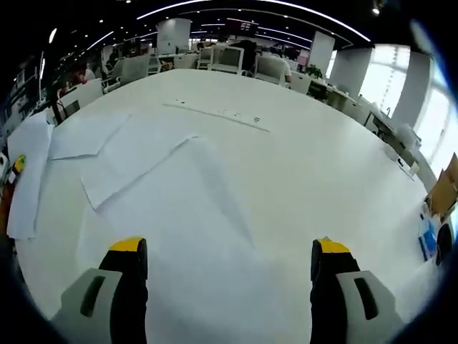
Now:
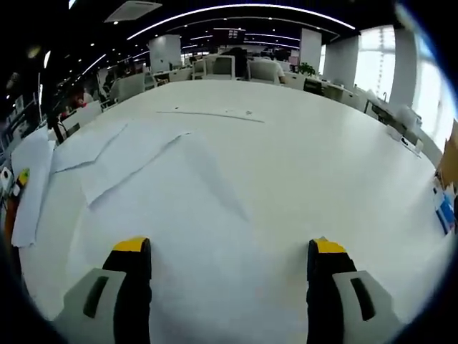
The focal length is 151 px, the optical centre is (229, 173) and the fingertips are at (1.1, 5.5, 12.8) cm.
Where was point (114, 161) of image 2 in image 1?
[119, 159]
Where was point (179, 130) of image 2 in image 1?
[187, 133]
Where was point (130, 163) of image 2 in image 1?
[136, 164]
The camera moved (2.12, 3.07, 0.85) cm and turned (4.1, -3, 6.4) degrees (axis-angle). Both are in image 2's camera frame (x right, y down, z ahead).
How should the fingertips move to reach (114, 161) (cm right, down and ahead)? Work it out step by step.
In image 1: (119, 159)
Lens distortion: too large to triangulate
Depth by eye ≈ 19.7 cm
Right of the camera ≈ -19.0 cm
Down from the camera ≈ -2.1 cm
From the fingertips = (right, down, depth) - fingertips = (-19.0, -2.1, 19.7) - (1.1, 5.5, 12.8) = (-20.1, -7.6, 6.9) cm
Between the fingers? no
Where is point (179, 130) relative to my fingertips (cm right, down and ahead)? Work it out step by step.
In image 1: (187, 133)
Lens distortion: too large to triangulate
Depth by eye ≈ 26.3 cm
Right of the camera ≈ -9.2 cm
Down from the camera ≈ -8.1 cm
From the fingertips = (right, down, depth) - fingertips = (-9.2, -8.1, 26.3) - (1.1, 5.5, 12.8) = (-10.3, -13.6, 13.5) cm
Between the fingers? no
